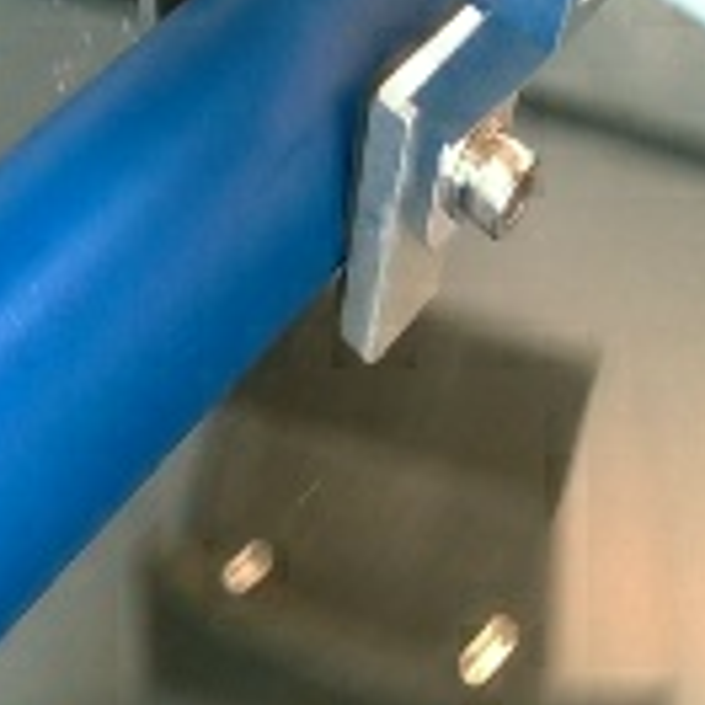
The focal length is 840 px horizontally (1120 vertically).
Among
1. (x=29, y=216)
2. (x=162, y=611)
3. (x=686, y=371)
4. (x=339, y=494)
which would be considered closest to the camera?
(x=29, y=216)

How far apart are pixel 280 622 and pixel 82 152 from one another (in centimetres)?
14.2

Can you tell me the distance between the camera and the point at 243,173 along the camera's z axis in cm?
12.0

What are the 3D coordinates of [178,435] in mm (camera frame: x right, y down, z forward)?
(-26, 9, 121)

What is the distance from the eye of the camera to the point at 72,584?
25.9 centimetres

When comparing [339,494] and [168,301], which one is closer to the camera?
[168,301]

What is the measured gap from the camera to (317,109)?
0.13 metres

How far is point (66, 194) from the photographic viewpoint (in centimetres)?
10.9

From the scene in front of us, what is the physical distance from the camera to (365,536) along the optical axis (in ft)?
0.91

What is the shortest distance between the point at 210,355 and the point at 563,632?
7.75 inches

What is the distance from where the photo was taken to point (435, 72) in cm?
11.9

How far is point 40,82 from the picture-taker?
13.67 inches

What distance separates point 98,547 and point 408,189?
183mm

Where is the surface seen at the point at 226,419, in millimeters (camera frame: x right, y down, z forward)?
(-44, 17, 286)

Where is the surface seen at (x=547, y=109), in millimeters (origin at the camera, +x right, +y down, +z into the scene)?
(83, -80, 383)

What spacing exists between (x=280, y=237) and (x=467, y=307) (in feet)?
0.70

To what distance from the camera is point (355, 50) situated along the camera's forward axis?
0.439 feet

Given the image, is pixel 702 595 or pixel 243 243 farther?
pixel 702 595

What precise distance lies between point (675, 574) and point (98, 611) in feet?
0.63

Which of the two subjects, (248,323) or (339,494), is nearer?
(248,323)

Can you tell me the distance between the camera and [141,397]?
0.366 ft

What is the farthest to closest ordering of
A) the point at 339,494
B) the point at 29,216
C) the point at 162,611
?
1. the point at 339,494
2. the point at 162,611
3. the point at 29,216
